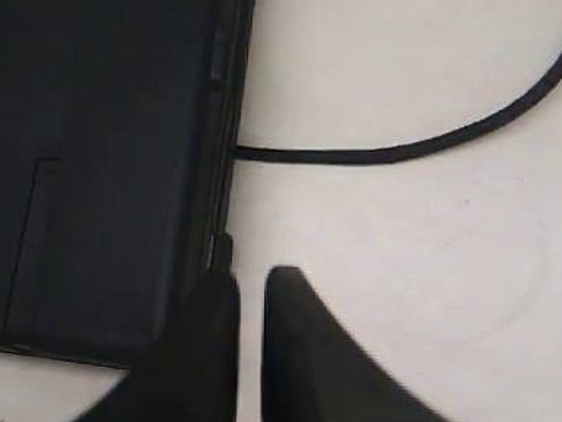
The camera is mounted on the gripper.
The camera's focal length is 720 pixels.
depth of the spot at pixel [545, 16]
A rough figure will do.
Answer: about 13 in
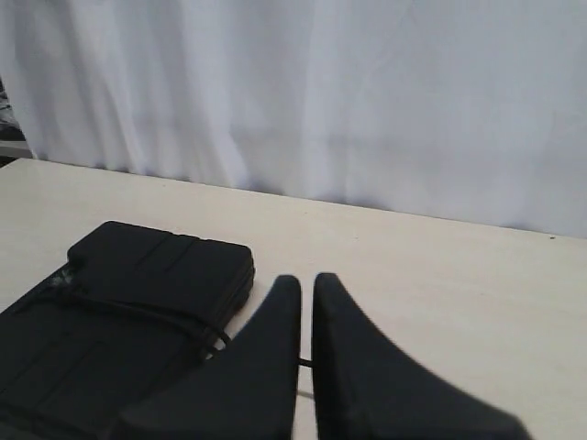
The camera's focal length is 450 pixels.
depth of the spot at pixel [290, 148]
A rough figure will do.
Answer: about 29 in
